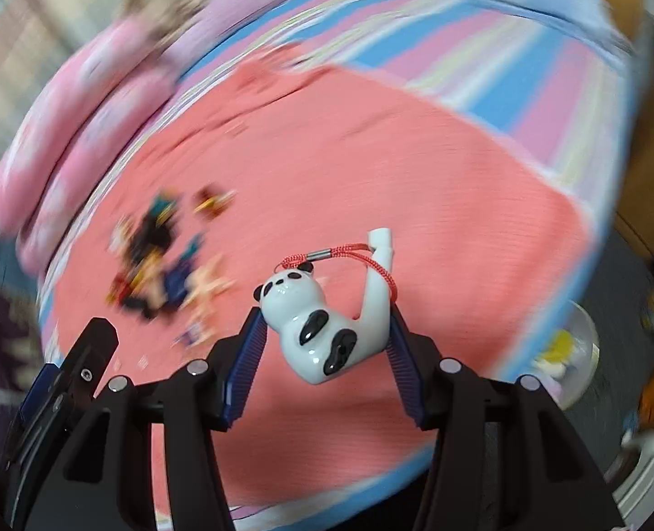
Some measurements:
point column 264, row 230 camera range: 32.1 centimeters
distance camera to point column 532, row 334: 19.2 centimeters
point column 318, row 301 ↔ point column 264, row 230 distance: 22.8 centimeters
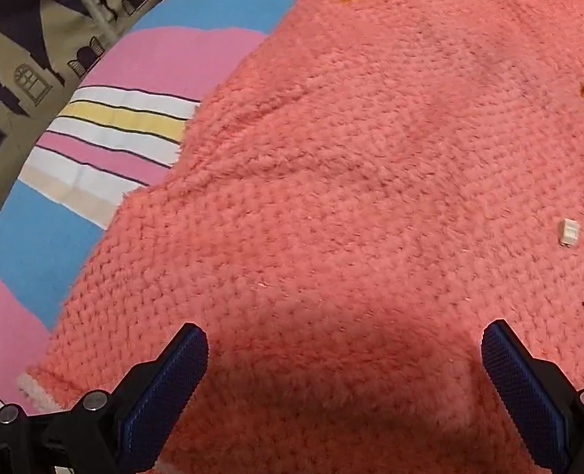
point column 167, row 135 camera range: 20.4 centimeters
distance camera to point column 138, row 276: 16.0 centimeters
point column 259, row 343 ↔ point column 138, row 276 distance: 6.7 centimeters
